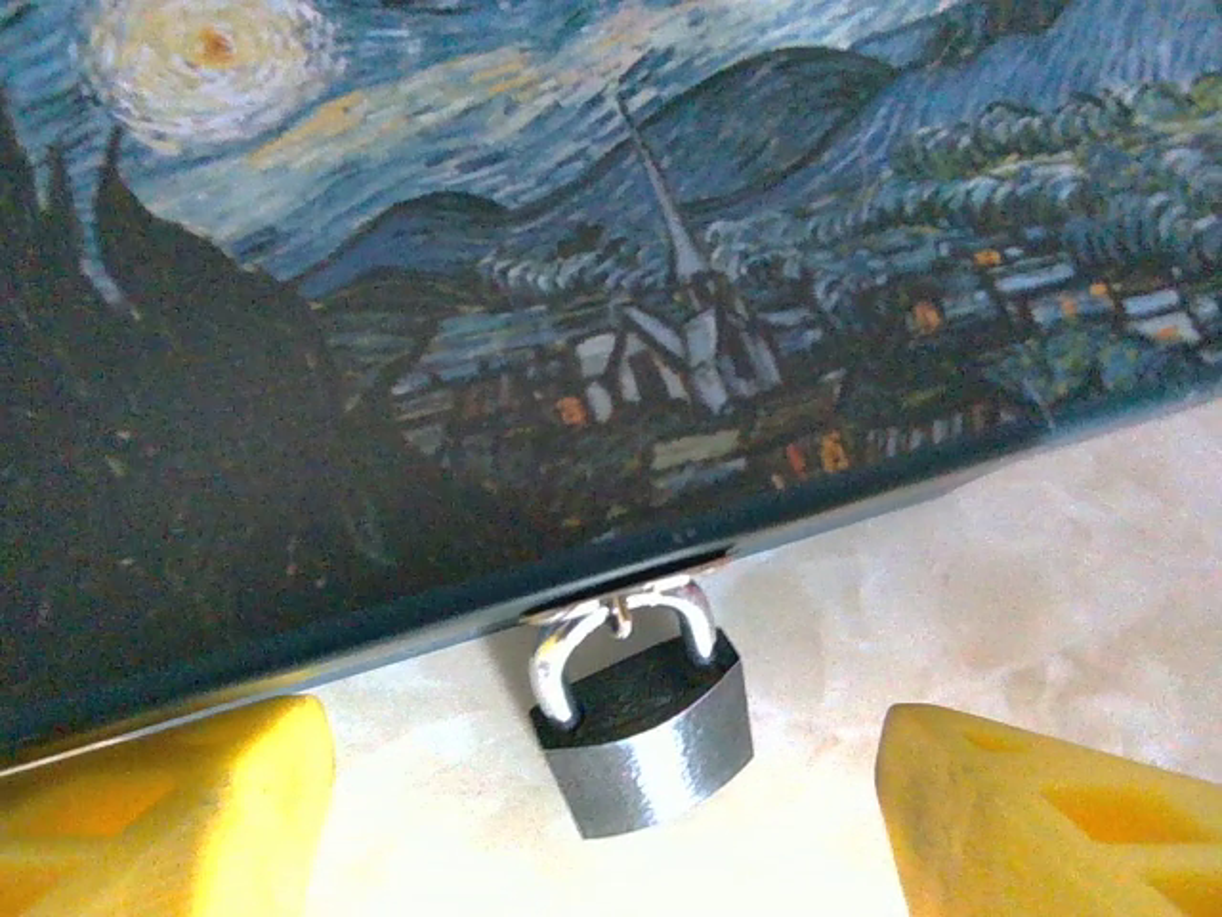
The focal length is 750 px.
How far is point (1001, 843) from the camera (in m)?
0.067
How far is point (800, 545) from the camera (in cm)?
14.4
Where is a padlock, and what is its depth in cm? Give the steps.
Pixel: (646, 736)
Opposite edges: (538, 740), (741, 672)
Size in pixels = √((741 − 538)² + (740 − 672)²) = 214 px
Actual size ≈ 3.2 cm
Distance from the camera = focal length × actual size / size in pixels = 750 × 3.2 / 214 = 11.2 cm
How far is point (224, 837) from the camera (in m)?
0.069
